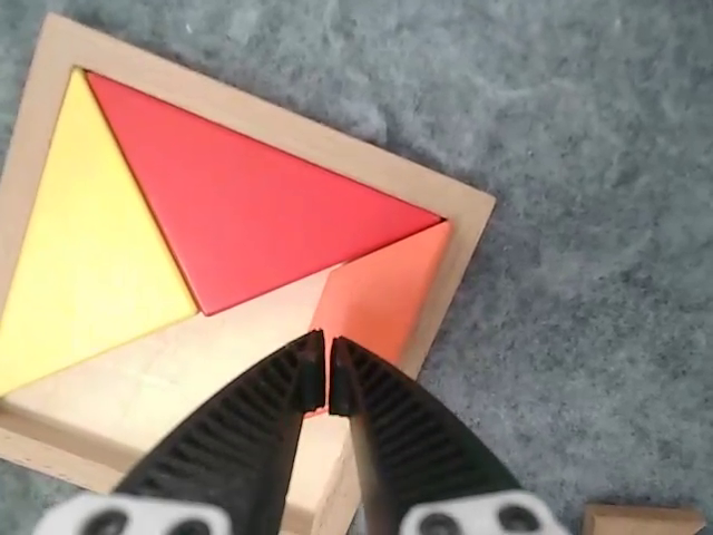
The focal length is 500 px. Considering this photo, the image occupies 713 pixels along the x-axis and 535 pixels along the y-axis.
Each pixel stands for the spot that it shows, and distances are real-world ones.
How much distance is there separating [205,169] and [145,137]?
0.02 meters

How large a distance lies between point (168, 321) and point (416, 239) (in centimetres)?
7.1

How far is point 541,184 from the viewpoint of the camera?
0.462 feet

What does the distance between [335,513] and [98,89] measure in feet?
0.45

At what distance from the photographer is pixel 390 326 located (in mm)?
140

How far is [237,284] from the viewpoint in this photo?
137 millimetres

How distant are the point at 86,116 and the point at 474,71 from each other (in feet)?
0.34

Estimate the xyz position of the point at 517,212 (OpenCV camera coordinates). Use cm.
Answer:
(4.7, -1.4, 14.2)

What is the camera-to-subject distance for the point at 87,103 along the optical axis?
0.13m

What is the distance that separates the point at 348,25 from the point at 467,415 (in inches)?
4.61

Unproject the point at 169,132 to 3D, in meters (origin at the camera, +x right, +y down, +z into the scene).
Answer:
(-0.047, -0.034, 0.132)

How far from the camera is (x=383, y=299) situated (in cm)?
13.9

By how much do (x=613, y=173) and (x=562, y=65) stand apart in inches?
1.28

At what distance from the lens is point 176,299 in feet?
0.45

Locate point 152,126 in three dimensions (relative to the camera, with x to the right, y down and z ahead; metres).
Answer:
(-0.051, -0.035, 0.131)

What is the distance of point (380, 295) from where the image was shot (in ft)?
0.46

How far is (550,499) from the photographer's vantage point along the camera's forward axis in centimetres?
15.9

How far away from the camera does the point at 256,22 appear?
13.5 centimetres
